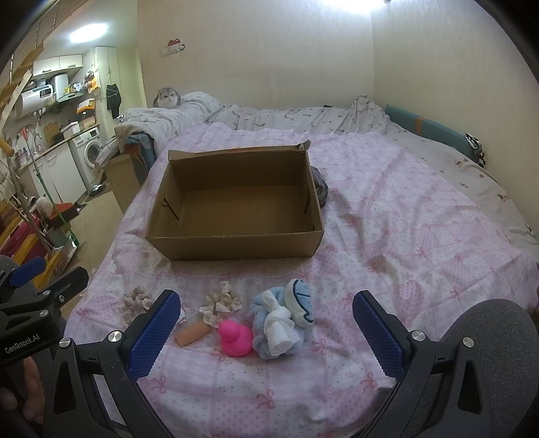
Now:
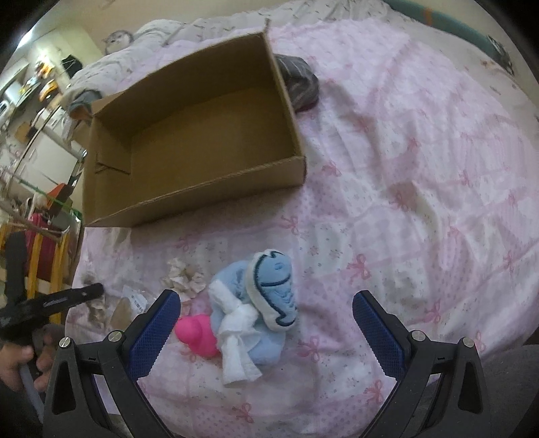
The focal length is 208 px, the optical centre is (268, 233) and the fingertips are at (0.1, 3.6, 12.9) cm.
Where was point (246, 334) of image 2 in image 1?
[286, 321]
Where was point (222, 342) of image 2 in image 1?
[267, 327]
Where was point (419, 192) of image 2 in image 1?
[387, 260]
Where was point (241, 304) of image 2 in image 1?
[280, 306]
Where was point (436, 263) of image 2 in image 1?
[398, 296]
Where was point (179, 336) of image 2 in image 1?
[221, 333]
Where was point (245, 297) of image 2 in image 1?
[282, 304]
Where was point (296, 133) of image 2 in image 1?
[320, 217]
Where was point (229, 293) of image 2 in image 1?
[274, 298]
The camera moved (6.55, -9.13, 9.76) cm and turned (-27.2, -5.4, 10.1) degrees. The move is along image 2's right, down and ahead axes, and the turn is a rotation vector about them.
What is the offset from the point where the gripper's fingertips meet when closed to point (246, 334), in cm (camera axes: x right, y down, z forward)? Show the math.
Match in image 1: (286, 321)
Lens distortion: small
Without the rotation = (286, 321) rotated by (27.2, 5.4, -10.1) degrees = (310, 212)
Disparity in y = 212 - 334 = -122 px
Pixels from centre = 212 - 233 = -21 px
Depth = (focal length * move down - pixels from centre * move ahead) / disparity = (208 * (-9.13) - (-21) * 9.76) / (-122) = (-1899.04 - (-204.96)) / (-122) = -1694.08 / (-122) = 13.9 cm
Right of the camera ~ -1.6 cm
Down from the camera ~ 7.4 cm
Offset = (right, down, depth) - fingertips = (-1.6, 7.4, 13.9) - (0.1, 3.6, 12.9) = (-1.7, 3.8, 1.0) cm
If I closed now, would that point be between the fingertips? no
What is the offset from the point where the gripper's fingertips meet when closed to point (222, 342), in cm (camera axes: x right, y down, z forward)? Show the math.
Match in image 1: (267, 327)
Lens distortion: noticeable, but triangulation still works here
Without the rotation = (267, 327) rotated by (27.2, 5.4, -10.1) degrees = (293, 220)
Disparity in y = 220 - 342 = -122 px
Pixels from centre = 220 - 233 = -13 px
Depth = (focal length * move down - pixels from centre * move ahead) / disparity = (208 * (-9.13) - (-13) * 9.76) / (-122) = (-1899.04 - (-126.88)) / (-122) = -1772.16 / (-122) = 14.5 cm
Right of the camera ~ -3.6 cm
Down from the camera ~ 8.6 cm
Offset = (right, down, depth) - fingertips = (-3.6, 8.6, 14.5) - (0.1, 3.6, 12.9) = (-3.7, 5.0, 1.6) cm
If I closed now, would that point be between the fingertips? no
